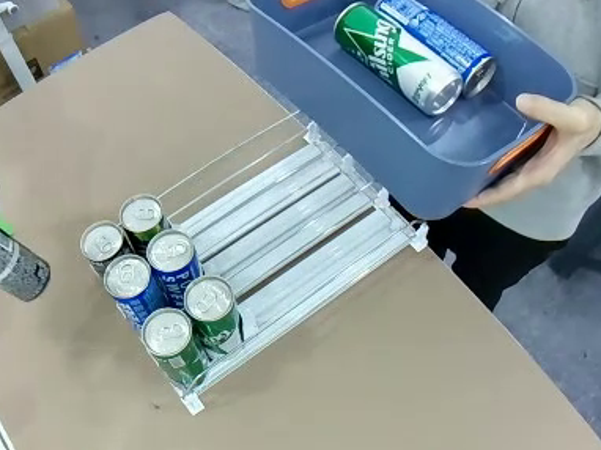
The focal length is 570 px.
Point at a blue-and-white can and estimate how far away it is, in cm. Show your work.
Pixel: (129, 282)
Opposite edges: (117, 300), (153, 277)
Size in the image = √((153 − 117)² + (300 − 277)²) = 43 px
Physical size ≈ 4.5 cm
Distance = focal length × physical size ÷ size in the image = 570 × 4.5 ÷ 43 = 59.7 cm
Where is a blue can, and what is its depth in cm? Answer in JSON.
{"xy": [472, 62], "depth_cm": 47.4}
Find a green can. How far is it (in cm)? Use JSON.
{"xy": [367, 35], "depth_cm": 50.9}
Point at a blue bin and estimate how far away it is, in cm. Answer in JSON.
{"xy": [433, 164], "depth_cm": 43.3}
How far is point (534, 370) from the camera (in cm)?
66.3
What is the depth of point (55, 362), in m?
0.706
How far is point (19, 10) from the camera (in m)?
1.658
